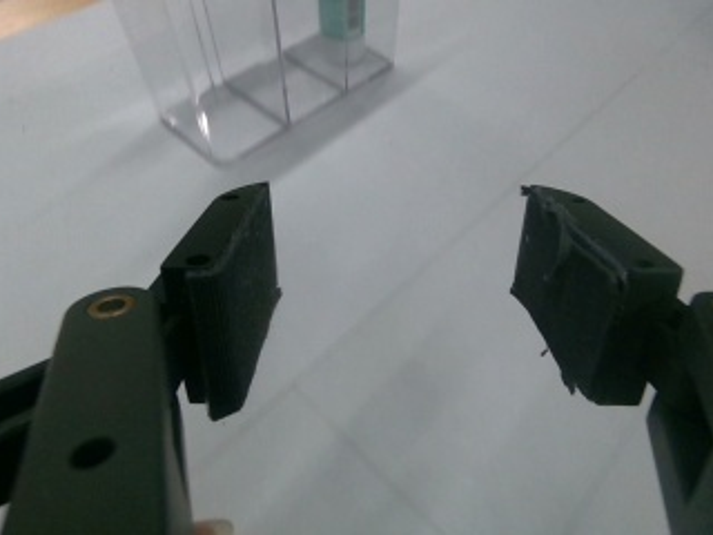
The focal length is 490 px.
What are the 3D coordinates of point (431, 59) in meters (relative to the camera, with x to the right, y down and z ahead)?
(0.045, -0.125, 0.288)

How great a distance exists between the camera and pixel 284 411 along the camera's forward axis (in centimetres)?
16.4

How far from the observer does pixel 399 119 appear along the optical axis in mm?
255

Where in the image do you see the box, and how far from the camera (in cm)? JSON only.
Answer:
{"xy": [250, 79], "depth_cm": 21.4}

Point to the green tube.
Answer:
(344, 16)

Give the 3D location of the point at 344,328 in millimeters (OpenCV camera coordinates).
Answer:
(-4, 23, 183)

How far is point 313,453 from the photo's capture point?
156mm

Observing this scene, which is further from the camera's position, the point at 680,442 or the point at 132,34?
the point at 132,34

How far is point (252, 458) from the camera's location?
155 mm

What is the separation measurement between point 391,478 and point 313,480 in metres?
0.024

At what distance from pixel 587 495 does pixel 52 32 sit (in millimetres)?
382

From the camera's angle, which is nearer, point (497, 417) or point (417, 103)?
point (497, 417)

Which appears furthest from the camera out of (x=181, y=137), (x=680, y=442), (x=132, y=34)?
(x=181, y=137)

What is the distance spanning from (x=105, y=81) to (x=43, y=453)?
0.279m

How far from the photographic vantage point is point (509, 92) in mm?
268

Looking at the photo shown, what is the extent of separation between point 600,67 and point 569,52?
22 millimetres

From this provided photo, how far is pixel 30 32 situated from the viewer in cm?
31.0

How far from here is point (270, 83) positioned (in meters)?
0.224

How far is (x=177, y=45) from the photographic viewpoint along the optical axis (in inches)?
7.57
